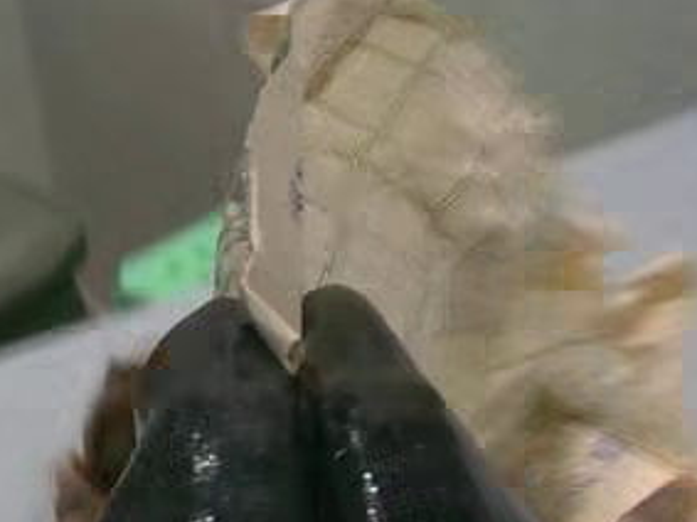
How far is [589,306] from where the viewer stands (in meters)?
0.167

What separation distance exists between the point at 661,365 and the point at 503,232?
3.9cm

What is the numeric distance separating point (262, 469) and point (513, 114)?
0.103 meters

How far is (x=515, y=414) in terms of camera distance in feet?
0.528

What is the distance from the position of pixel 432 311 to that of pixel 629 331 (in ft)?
0.127

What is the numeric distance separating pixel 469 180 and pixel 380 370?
3.26 inches

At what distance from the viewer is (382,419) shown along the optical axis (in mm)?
70

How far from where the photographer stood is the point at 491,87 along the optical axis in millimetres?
156

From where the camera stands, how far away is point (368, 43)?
146mm

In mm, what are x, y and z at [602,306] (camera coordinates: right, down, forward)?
(40, 7, 170)

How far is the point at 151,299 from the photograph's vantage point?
2.598 ft

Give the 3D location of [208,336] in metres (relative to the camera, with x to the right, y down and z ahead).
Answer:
(-0.012, 0.006, 0.083)

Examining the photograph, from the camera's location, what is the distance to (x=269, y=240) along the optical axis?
0.314 ft

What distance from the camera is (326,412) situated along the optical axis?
0.072 metres

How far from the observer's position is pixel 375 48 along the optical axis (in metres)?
0.146

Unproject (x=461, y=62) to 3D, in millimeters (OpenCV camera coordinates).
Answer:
(16, -29, 152)
